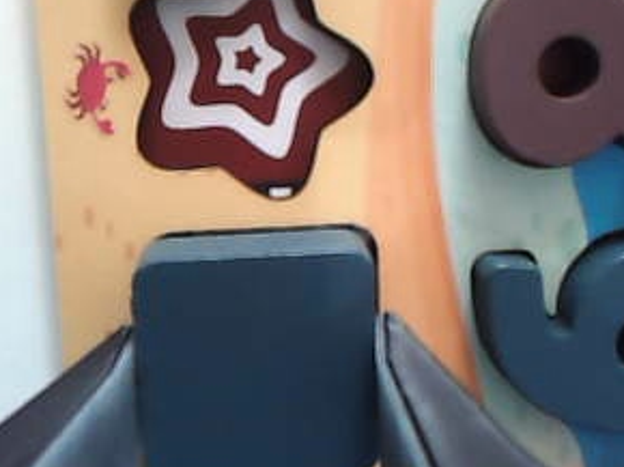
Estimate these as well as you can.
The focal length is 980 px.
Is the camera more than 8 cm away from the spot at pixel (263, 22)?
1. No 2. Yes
2. Yes

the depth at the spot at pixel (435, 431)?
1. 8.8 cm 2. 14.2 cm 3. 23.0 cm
1. 8.8 cm

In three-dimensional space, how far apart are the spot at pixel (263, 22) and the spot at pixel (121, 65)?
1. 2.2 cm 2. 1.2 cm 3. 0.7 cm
1. 2.2 cm

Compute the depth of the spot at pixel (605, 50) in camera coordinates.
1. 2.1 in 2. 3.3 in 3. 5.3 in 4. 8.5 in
3. 5.3 in

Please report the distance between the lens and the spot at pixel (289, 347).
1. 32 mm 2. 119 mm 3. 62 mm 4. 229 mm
2. 119 mm

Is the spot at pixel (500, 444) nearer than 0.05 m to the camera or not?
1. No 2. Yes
1. No

